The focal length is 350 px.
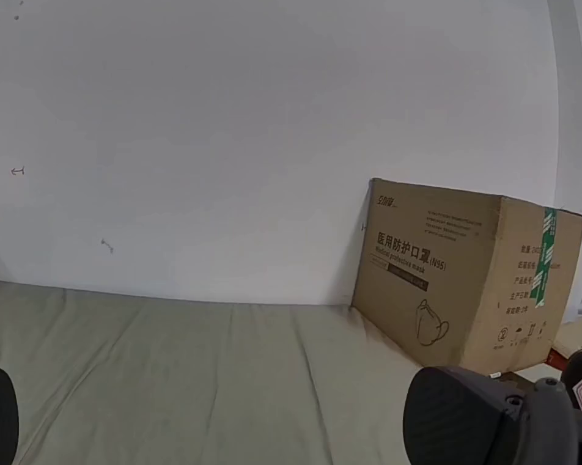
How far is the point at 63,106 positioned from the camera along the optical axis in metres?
0.892

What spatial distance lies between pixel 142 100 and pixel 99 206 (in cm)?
37.7

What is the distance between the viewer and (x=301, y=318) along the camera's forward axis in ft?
3.791

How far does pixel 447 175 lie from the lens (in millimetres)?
1435

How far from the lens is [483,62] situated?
1416mm

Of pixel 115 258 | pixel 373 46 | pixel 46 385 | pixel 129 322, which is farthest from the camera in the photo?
pixel 373 46

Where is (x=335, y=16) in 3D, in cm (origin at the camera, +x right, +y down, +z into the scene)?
(20.7, -80.1, 115.0)

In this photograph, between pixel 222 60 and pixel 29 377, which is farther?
pixel 222 60

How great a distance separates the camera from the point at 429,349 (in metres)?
0.933

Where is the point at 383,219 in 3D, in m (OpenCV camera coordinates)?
(0.334, -0.045, 1.233)

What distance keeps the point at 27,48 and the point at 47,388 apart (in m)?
1.052

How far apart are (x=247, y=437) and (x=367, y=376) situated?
38.6cm

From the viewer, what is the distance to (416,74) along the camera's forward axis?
1304 millimetres

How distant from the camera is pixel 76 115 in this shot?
0.915m

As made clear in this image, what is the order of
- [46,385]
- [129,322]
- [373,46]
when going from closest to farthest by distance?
1. [46,385]
2. [129,322]
3. [373,46]

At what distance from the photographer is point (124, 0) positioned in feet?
2.913

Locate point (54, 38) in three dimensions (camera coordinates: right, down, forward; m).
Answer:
(-0.746, -0.644, 0.830)

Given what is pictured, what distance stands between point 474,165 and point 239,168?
3.570 ft

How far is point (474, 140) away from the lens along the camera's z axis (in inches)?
57.40

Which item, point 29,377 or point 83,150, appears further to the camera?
point 83,150

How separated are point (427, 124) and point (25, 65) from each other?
153.3 centimetres

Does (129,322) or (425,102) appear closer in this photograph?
(129,322)

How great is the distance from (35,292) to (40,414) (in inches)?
24.28
